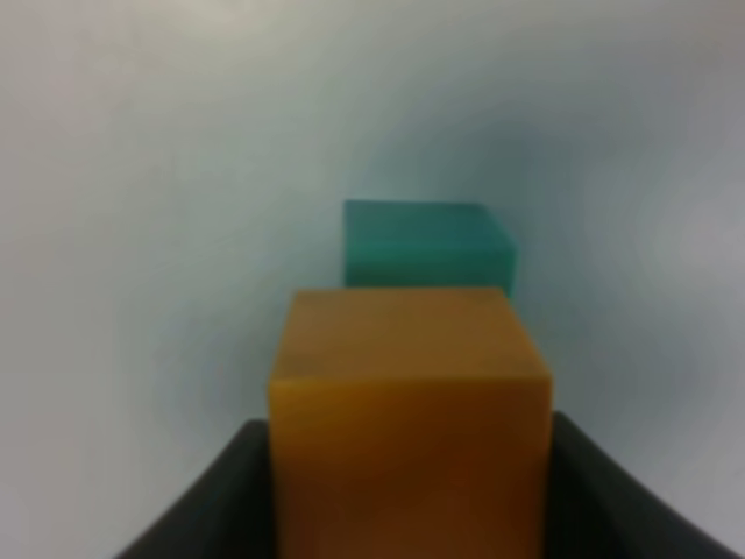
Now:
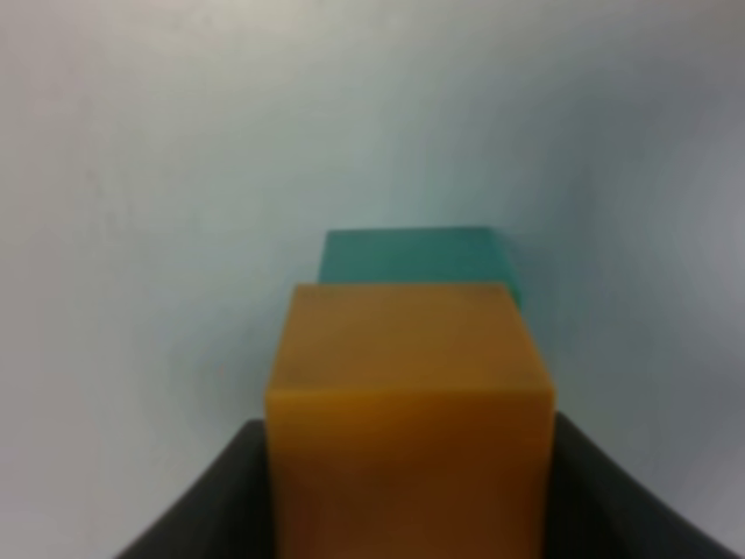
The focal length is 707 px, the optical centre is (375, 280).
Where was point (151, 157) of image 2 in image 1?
[199, 112]
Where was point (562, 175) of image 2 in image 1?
[539, 159]
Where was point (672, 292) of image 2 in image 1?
[618, 265]
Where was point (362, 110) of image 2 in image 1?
[382, 88]
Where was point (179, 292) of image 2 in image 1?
[208, 234]
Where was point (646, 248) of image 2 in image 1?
[600, 226]
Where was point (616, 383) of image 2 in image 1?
[567, 340]
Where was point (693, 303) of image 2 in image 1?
[633, 275]
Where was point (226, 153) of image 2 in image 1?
[264, 114]
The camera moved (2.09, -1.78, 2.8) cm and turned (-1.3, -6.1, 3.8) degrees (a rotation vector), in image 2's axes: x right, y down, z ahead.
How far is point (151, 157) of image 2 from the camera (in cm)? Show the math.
Same point in image 1: (199, 112)
Lens distortion: small
With the camera's turn undone = (199, 112) rotated by (1.3, 6.1, -3.8) degrees = (265, 108)
Parallax in x = 265 - 151 = 114 px
Pixels from centre = 265 - 375 = -110 px
Depth = (focal length × move right - pixels from centre × move ahead) / parallax = (707 × 2.09 - (-110) × 2.8) / 114 = (1477.63 - (-308)) / 114 = 1785.63 / 114 = 15.7 cm
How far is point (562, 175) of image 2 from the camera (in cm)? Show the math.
Same point in image 1: (539, 159)
Lens distortion: small
With the camera's turn undone = (539, 159) rotated by (1.3, 6.1, -3.8) degrees = (612, 125)
Parallax in x = 612 - 562 = 50 px
Pixels from centre = 612 - 375 = 237 px
Depth = (focal length × move right - pixels from centre × move ahead) / parallax = (707 × 2.09 - 237 × 2.8) / 50 = (1477.63 - 663.6) / 50 = 814.03 / 50 = 16.3 cm
